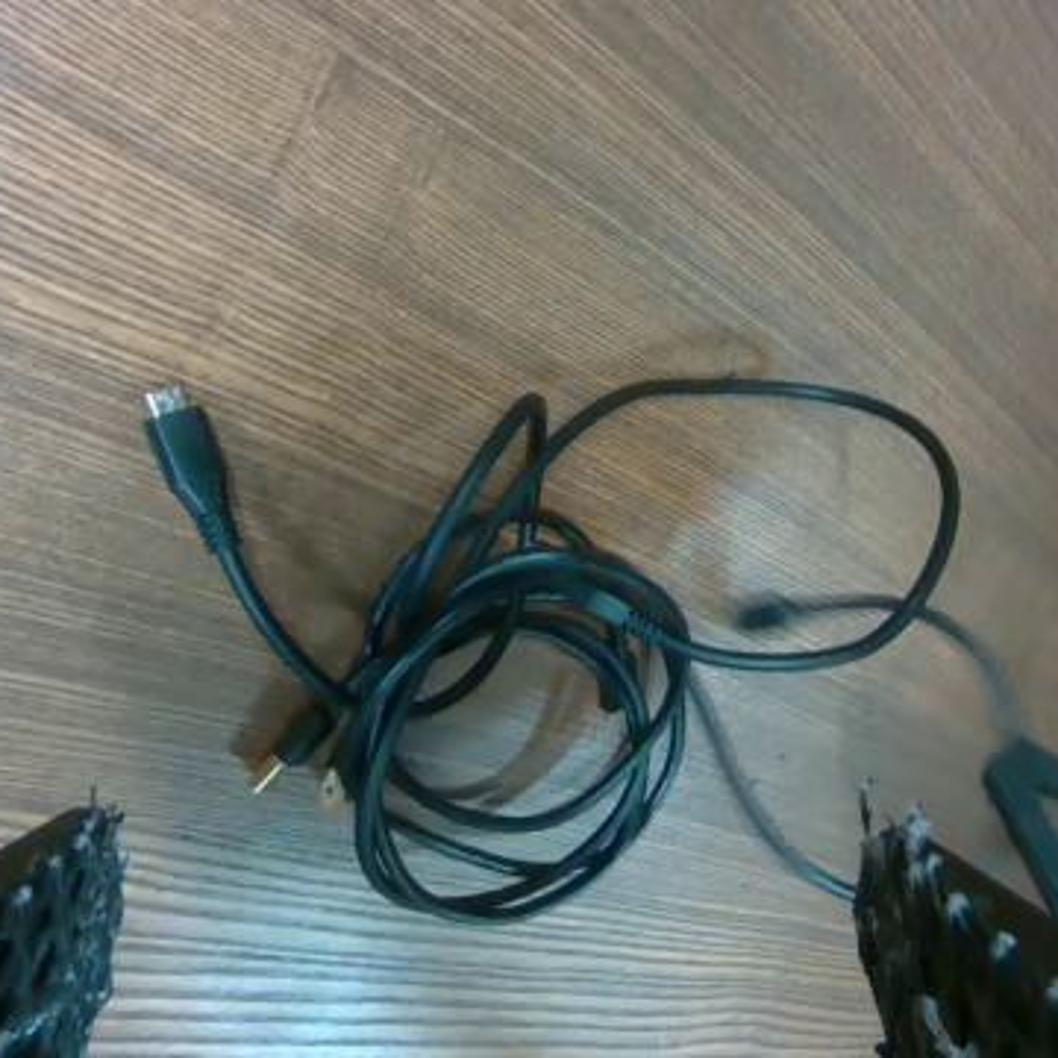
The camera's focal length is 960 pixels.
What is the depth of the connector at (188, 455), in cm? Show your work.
Real span ≈ 4.6 cm
Edge pixels: (164, 388), (223, 548)
Apparent span = sqrt((223 - 164)^2 + (548 - 388)^2) = 171 px
Depth = focal length * real span / apparent span = 960 * 4.6 / 171 = 25.8 cm
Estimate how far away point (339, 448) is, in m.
0.278
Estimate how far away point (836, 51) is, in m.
0.338
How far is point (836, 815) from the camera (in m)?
0.465
